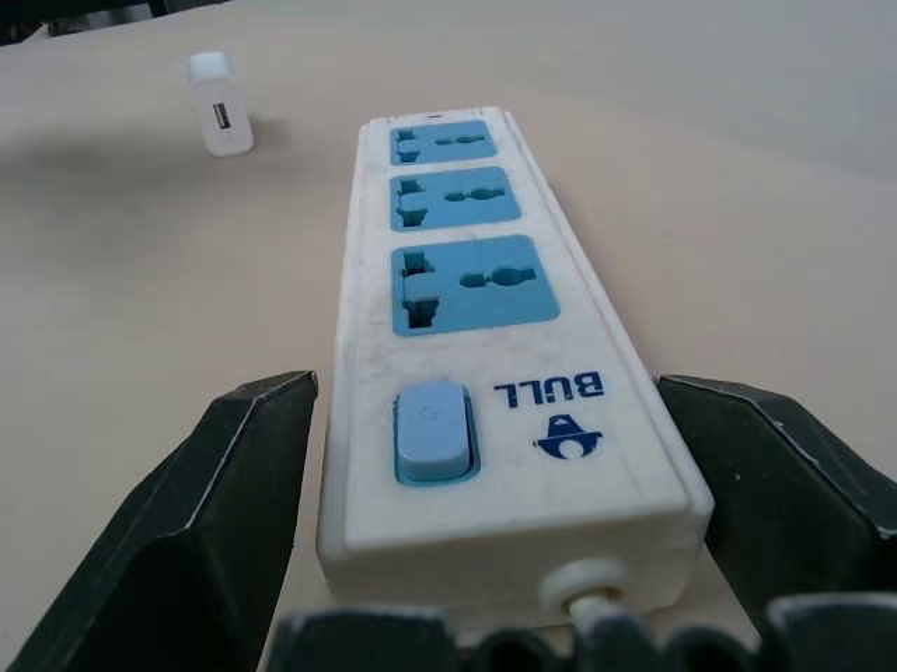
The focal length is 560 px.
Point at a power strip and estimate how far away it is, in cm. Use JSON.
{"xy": [477, 350], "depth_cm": 9.6}
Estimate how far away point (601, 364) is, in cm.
9.3
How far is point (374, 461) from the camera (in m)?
0.08
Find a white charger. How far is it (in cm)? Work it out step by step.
Pixel: (216, 123)
Endpoints: (207, 53), (232, 155)
Apparent span = √((232 - 207)² + (155 - 53)²) = 105 px
Actual span ≈ 4.5 cm
Depth = focal length · actual span / apparent span = 560 · 4.5 / 105 = 24.0 cm
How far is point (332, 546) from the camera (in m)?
0.07
